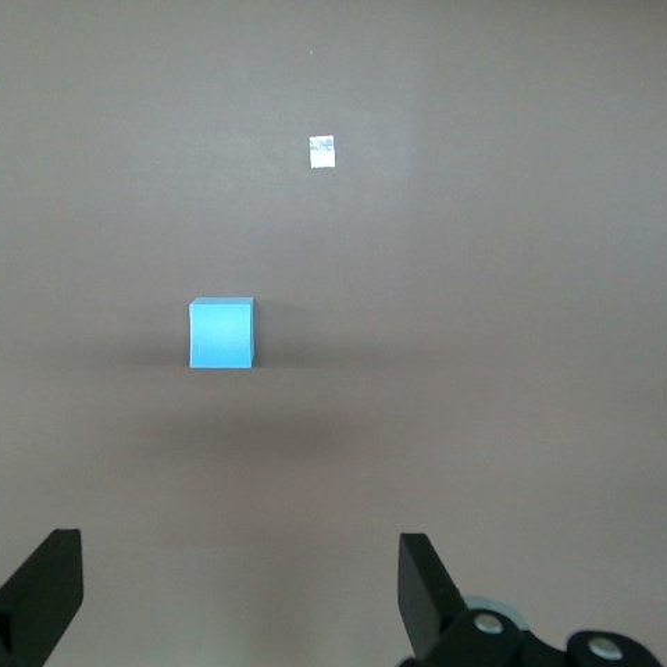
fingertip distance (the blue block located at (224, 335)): 34.8cm
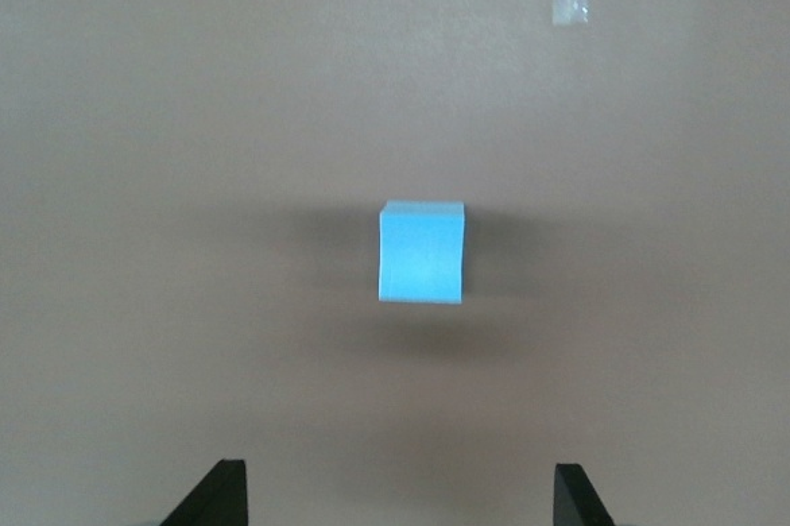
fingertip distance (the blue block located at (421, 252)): 20.1cm
